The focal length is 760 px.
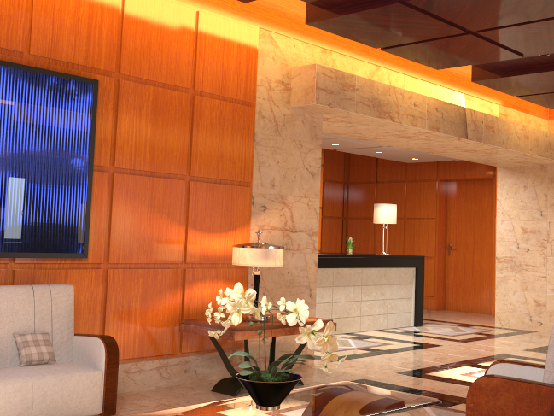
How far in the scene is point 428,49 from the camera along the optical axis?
7416mm

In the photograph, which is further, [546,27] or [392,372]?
[392,372]

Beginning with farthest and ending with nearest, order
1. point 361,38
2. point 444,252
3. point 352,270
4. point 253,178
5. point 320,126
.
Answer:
1. point 444,252
2. point 352,270
3. point 320,126
4. point 253,178
5. point 361,38

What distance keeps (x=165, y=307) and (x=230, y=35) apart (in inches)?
105

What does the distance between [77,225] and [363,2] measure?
9.78 feet

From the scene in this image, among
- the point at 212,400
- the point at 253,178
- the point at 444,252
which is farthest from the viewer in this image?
the point at 444,252

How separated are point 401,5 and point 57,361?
3.84 m

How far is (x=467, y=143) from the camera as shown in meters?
10.2

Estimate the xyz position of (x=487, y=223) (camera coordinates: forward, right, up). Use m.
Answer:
(14.91, 4.22, -0.31)

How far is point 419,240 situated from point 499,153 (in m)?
4.78

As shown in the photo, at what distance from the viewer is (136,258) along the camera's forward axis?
661 centimetres

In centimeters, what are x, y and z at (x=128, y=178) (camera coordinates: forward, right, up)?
(655, -126, 25)

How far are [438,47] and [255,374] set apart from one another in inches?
181

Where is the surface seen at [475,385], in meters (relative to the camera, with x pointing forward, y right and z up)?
(4.30, 1.14, -1.01)

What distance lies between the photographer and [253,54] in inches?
298

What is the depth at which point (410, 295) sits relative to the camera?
481 inches

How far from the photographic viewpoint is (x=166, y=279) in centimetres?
683

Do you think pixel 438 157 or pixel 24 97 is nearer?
pixel 24 97

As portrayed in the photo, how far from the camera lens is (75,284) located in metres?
6.21

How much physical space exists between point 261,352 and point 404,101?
3.37 meters

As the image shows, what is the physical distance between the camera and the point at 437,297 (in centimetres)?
1531

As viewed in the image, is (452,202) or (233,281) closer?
(233,281)

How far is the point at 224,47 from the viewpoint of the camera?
7.30 metres
